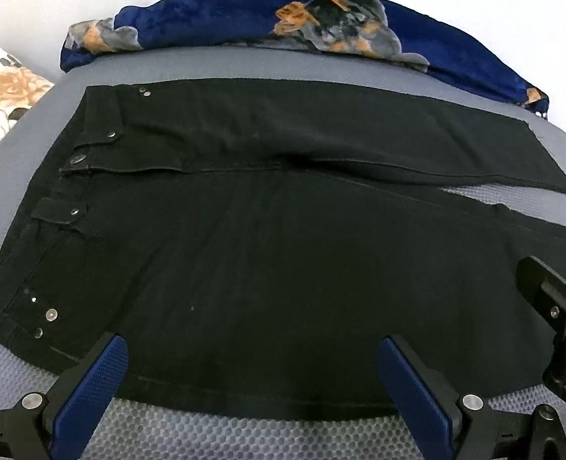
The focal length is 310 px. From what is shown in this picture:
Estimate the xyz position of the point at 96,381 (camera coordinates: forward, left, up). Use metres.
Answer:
(0.074, 0.056, -0.046)

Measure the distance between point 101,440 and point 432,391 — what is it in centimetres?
18.6

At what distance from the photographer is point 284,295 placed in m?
0.21

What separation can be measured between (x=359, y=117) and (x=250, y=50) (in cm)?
26.5

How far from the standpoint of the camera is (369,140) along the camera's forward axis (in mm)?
324

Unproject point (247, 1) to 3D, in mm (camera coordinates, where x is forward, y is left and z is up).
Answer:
(423, 49, 392)

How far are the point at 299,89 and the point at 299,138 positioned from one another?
15.3 cm

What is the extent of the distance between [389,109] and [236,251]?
30.1 cm

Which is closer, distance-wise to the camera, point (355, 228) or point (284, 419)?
point (284, 419)

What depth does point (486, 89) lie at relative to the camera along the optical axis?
0.48 meters

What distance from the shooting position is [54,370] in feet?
0.50

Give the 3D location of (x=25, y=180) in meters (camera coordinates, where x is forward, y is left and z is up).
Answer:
(0.269, 0.298, 0.064)

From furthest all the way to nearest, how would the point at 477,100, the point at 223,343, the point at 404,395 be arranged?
1. the point at 477,100
2. the point at 223,343
3. the point at 404,395

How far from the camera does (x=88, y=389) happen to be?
0.226ft

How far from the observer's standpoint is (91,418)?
0.07 meters

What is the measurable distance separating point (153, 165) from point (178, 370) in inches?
7.38

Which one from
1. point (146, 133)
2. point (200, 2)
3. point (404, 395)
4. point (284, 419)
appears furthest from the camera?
point (200, 2)

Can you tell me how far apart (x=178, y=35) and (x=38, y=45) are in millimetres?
443

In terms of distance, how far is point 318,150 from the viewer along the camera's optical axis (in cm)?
27.4

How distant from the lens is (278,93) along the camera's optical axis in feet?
1.23

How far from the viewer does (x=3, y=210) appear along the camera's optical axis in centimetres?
24.0

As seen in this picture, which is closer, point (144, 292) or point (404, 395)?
point (404, 395)
